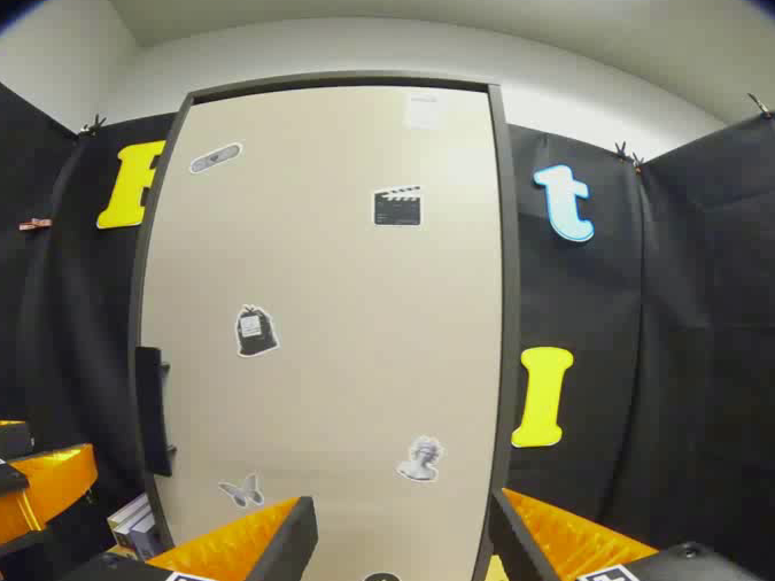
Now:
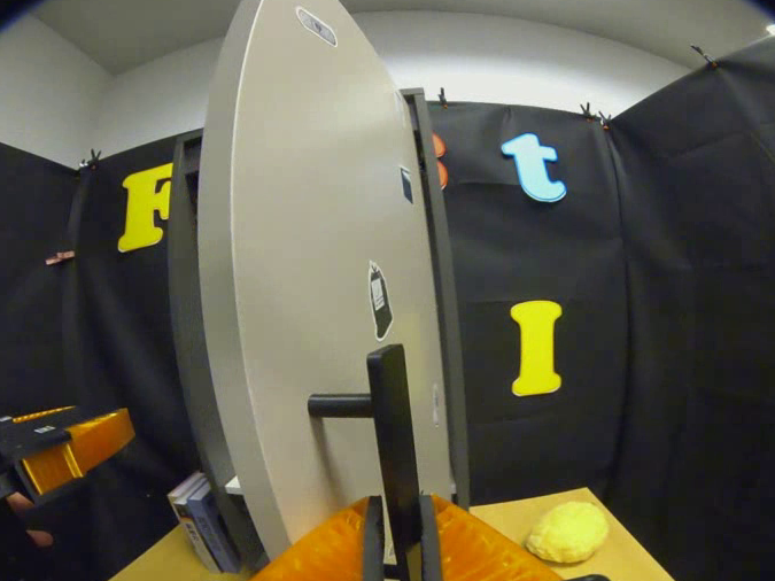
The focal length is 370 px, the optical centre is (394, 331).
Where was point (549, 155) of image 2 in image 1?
[581, 191]
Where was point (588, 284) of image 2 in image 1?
[600, 334]
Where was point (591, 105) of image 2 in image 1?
[627, 144]
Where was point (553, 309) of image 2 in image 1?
[565, 357]
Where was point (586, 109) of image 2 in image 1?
[620, 148]
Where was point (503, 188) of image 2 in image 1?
[530, 220]
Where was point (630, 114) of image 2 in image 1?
[668, 158]
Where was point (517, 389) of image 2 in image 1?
[516, 440]
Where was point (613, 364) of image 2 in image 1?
[612, 419]
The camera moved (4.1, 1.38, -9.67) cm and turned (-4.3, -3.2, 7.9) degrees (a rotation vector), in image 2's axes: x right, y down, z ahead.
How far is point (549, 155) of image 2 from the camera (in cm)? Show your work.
Match in image 1: (581, 191)
Lens distortion: too large to triangulate
Depth: about 95.7 cm
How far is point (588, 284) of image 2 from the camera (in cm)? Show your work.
Match in image 1: (600, 334)
Lens distortion: too large to triangulate
Depth: about 98.0 cm
